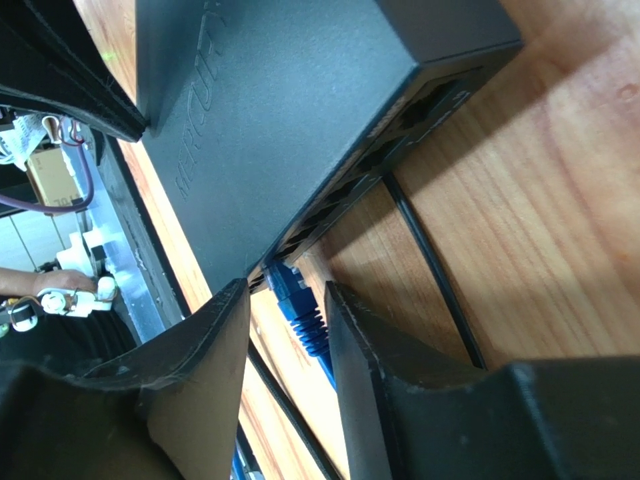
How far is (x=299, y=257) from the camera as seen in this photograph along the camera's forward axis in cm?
16.7

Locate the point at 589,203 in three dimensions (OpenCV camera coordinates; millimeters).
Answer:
(44, -6, 73)

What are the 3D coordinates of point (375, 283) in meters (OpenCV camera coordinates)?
(0.017, 0.013, 0.131)

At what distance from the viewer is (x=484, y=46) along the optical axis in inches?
2.58

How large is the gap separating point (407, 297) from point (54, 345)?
3.127 ft

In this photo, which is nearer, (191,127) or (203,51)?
(203,51)

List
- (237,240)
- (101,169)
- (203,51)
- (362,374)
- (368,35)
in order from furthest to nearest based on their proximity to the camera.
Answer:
1. (101,169)
2. (237,240)
3. (203,51)
4. (362,374)
5. (368,35)

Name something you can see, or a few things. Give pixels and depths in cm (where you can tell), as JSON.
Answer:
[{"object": "port", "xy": [290, 245]}, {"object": "black cable", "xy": [435, 270]}, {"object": "blue plug", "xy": [299, 315], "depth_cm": 13.9}]

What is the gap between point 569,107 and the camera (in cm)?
7.0

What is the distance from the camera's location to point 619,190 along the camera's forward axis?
0.225 ft

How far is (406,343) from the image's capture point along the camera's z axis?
0.293ft

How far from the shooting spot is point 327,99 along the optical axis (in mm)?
76

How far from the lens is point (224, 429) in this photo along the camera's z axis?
9.4 centimetres

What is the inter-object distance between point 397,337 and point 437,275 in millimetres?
21

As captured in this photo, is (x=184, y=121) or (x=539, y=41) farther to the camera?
(x=184, y=121)

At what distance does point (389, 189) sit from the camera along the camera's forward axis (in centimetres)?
10.9

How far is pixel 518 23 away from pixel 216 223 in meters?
0.110

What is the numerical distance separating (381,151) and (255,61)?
3.4 cm
